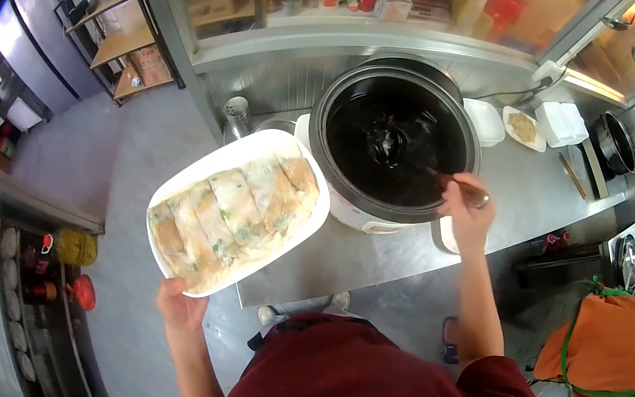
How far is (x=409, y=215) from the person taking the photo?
408 mm

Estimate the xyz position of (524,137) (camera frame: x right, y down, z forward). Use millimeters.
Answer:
(759, -246, 776)

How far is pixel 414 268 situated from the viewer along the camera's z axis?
0.642m

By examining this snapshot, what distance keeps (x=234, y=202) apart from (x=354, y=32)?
463 millimetres

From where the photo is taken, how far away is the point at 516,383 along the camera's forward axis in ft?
0.613

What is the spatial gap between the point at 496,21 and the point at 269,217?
2.029 m

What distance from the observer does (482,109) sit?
0.712 m

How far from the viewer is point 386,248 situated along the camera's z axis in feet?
2.183

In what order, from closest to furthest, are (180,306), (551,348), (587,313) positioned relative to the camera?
(180,306)
(587,313)
(551,348)

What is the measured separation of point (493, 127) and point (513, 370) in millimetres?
736

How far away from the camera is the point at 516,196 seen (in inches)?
29.03

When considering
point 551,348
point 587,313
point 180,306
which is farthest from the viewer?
point 551,348

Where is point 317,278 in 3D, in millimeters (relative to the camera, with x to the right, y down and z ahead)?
(-4, 187, 624)

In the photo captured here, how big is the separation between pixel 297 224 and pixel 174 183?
172 mm

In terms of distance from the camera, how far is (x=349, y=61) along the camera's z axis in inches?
24.05

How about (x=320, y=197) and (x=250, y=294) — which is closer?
(x=320, y=197)

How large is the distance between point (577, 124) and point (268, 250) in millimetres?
1270

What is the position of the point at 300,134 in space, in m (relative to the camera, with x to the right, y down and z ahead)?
(-0.031, -0.113, 0.470)

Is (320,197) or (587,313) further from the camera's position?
(587,313)

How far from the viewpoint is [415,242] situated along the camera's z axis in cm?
66.7

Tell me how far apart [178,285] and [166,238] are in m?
0.059

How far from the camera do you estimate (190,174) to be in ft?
1.075
